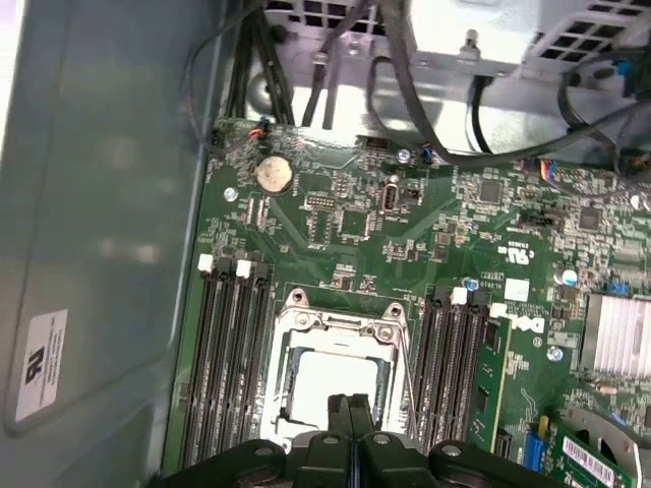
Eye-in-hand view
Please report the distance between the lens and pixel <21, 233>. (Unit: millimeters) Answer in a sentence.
Seen from the camera, pixel <21, 233> lies at a depth of 105 millimeters.
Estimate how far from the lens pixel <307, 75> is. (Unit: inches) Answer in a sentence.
The depth of pixel <307, 75> is 9.9 inches.
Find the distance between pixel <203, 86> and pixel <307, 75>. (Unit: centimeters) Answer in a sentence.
The straight-line distance between pixel <203, 86> and pixel <307, 75> is 6.8 centimeters.
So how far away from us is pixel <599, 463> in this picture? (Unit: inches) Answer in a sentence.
In this image, the depth of pixel <599, 463> is roughly 6.8 inches.
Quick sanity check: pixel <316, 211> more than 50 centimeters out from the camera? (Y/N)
N.
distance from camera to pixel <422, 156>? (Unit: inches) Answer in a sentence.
In camera coordinates, pixel <422, 156> has a depth of 8.6 inches.
